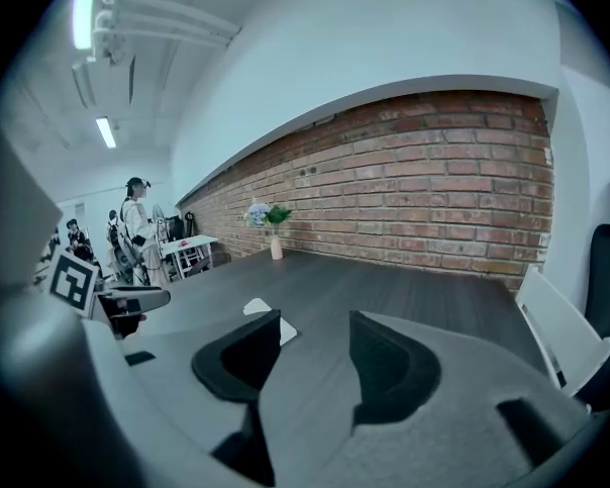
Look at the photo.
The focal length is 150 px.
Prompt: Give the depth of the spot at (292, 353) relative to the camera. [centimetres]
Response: 27.1 cm

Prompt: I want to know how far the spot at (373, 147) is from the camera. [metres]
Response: 0.517 m

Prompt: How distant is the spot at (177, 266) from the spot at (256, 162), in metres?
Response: 1.910 m

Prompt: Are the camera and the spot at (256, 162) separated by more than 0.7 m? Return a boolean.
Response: True

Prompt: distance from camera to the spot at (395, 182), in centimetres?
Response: 50.9 cm

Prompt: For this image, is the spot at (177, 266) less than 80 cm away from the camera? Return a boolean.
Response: False

